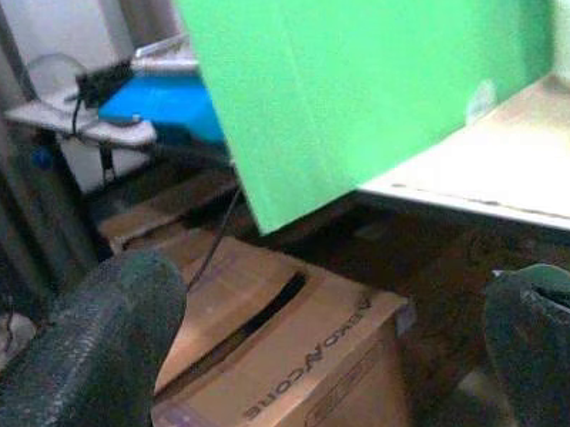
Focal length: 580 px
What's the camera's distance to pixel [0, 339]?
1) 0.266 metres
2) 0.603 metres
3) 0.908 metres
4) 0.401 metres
3) 0.908 metres
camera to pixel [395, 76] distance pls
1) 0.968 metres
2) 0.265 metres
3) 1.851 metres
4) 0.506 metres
4) 0.506 metres
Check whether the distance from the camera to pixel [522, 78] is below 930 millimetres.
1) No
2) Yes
2) Yes
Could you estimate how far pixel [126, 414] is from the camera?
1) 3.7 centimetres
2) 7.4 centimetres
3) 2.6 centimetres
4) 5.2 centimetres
2) 7.4 centimetres
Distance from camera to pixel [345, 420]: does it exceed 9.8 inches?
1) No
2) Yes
2) Yes
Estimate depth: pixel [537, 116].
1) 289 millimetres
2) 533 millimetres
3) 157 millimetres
2) 533 millimetres
